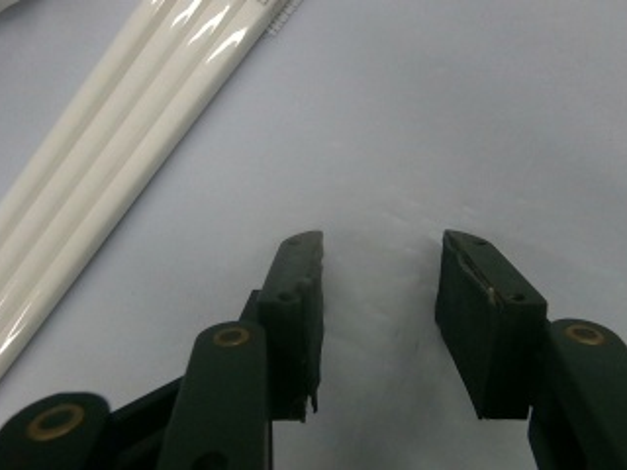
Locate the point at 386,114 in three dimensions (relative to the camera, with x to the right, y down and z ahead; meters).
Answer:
(0.020, -0.032, 0.113)

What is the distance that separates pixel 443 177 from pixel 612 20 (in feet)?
0.219

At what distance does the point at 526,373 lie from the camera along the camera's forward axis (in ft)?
0.221

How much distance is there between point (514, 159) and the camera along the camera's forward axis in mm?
111

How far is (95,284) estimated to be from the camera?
11.3 cm

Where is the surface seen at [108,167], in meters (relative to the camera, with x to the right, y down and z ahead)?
(-0.052, -0.017, 0.113)

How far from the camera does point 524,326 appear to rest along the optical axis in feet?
0.216

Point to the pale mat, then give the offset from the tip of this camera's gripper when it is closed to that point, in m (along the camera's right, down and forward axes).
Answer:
(533, 108), offset (0.044, -0.041, 0.000)

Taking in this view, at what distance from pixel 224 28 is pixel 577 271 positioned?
0.112m

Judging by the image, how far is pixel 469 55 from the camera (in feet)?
0.374

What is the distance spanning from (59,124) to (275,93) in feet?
0.188

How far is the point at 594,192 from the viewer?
10.9cm

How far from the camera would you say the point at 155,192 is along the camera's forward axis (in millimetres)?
114

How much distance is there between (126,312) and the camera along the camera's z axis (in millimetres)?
112
